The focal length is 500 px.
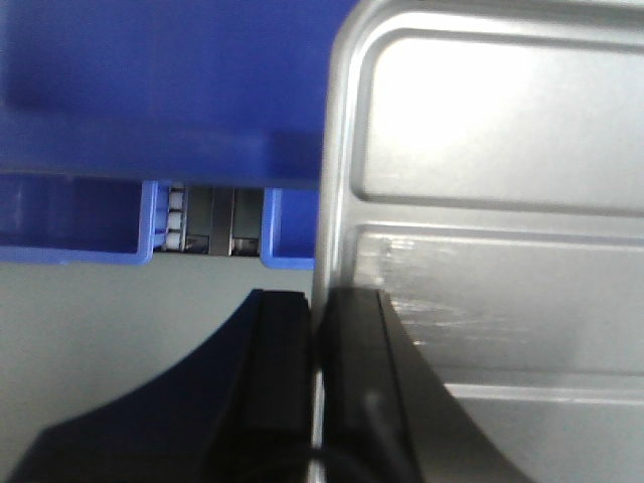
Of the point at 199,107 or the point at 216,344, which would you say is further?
the point at 199,107

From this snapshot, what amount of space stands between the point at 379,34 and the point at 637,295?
93 millimetres

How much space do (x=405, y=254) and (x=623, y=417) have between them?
3.21 inches

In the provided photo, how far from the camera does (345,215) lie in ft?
0.38

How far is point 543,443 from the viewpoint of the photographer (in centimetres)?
13.8

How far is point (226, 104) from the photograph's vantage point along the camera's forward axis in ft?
0.93

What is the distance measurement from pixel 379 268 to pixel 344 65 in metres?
0.05

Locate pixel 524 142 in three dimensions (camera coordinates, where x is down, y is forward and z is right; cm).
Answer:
(-1.8, 11.6, 5.0)

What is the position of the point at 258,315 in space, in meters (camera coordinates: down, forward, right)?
(0.019, 0.099, -0.010)

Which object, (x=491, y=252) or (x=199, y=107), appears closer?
(x=491, y=252)

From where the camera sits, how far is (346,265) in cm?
11.8

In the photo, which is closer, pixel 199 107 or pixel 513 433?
pixel 513 433

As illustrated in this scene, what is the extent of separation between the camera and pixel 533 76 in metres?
0.12

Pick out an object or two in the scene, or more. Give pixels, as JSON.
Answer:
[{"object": "roller track", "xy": [176, 215]}]

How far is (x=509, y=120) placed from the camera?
0.12 m

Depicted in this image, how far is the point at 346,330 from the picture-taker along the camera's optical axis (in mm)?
92

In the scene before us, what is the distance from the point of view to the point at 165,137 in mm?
166

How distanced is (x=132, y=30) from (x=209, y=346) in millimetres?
247
